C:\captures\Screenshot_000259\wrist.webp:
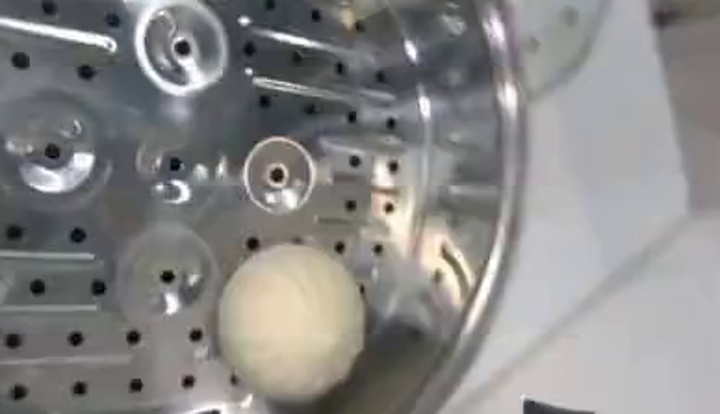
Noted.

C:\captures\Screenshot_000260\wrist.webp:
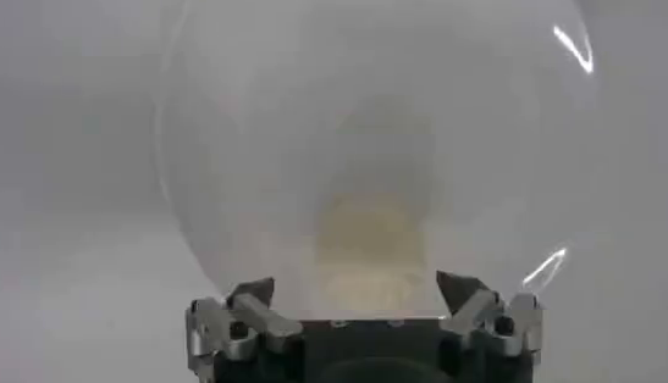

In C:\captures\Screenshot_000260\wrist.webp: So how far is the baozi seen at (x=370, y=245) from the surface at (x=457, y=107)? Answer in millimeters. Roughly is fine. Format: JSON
{"value_mm": 117}

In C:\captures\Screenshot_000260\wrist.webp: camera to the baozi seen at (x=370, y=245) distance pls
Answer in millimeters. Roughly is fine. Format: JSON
{"value_mm": 281}

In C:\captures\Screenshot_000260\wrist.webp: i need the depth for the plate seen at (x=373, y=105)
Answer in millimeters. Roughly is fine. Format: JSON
{"value_mm": 273}

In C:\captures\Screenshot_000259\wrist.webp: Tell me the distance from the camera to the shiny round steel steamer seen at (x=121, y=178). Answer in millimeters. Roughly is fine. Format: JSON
{"value_mm": 265}

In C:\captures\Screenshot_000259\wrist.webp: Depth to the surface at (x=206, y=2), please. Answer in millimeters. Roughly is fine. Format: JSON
{"value_mm": 282}

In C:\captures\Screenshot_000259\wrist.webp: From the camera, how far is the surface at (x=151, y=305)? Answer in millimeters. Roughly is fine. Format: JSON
{"value_mm": 274}

